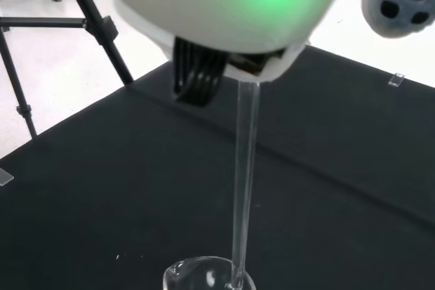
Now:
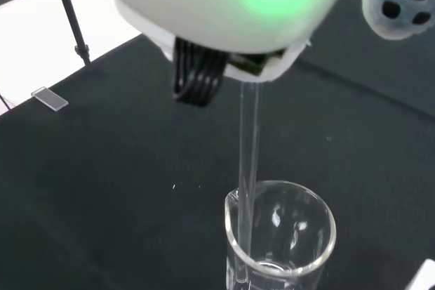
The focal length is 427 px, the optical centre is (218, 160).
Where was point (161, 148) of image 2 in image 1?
[105, 219]
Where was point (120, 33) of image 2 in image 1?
[62, 87]
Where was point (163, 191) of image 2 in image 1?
[108, 262]
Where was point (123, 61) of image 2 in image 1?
[68, 134]
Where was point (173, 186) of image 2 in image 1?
[117, 256]
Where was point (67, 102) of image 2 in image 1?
[12, 177]
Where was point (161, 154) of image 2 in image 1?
[105, 225]
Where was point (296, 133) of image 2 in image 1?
[229, 200]
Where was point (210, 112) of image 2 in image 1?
[152, 182]
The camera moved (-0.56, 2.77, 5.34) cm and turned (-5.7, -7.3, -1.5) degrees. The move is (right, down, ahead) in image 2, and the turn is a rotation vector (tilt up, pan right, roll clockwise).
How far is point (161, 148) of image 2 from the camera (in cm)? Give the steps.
Same point in image 1: (105, 219)
Lens distortion: small
Without the rotation = (105, 219) rotated by (5.7, 7.3, 1.5) degrees = (161, 173)
Parallax in y = 173 - 148 = 25 px
Pixels from centre = 173 - 160 = 13 px
Depth = (focal length * move down - pixels from centre * move ahead) / parallax = (427 * 2.77 - 13 * 5.34) / 25 = (1182.79 - 69.42) / 25 = 1113.37 / 25 = 44.5 cm
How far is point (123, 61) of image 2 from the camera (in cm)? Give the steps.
Same point in image 1: (68, 134)
Lens distortion: small
Without the rotation = (68, 134) rotated by (5.7, 7.3, 1.5) degrees = (127, 89)
Parallax in y = 89 - 61 = 28 px
Pixels from centre = 89 - 160 = -71 px
Depth = (focal length * move down - pixels from centre * move ahead) / parallax = (427 * 2.77 - (-71) * 5.34) / 28 = (1182.79 - (-379.14)) / 28 = 1561.93 / 28 = 55.8 cm
